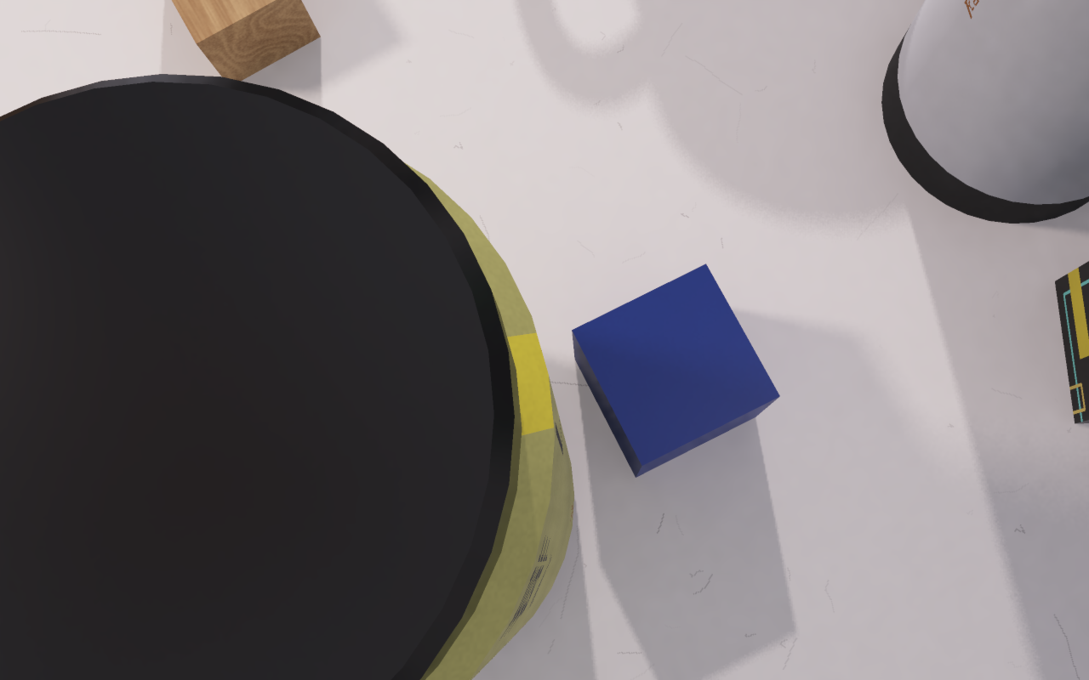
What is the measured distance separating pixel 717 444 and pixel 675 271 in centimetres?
4.7

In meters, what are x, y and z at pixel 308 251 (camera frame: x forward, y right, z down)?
(0.109, -0.026, -0.010)

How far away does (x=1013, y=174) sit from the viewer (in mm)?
234

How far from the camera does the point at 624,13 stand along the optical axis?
0.28m

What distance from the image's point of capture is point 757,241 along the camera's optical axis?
26.4cm

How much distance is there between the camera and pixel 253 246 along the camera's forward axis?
4.30 inches

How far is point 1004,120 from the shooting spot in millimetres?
218

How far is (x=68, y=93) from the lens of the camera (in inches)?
4.53

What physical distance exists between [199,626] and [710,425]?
5.49 inches

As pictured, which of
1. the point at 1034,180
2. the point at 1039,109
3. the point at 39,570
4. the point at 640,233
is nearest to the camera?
the point at 39,570

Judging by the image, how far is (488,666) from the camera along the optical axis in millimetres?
245

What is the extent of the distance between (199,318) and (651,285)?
0.554 feet

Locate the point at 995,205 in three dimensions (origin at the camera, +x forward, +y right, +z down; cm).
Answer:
(25.2, 11.5, -3.4)

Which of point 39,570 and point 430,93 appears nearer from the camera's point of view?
point 39,570

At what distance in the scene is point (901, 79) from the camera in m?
0.25

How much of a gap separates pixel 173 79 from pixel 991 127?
0.593ft
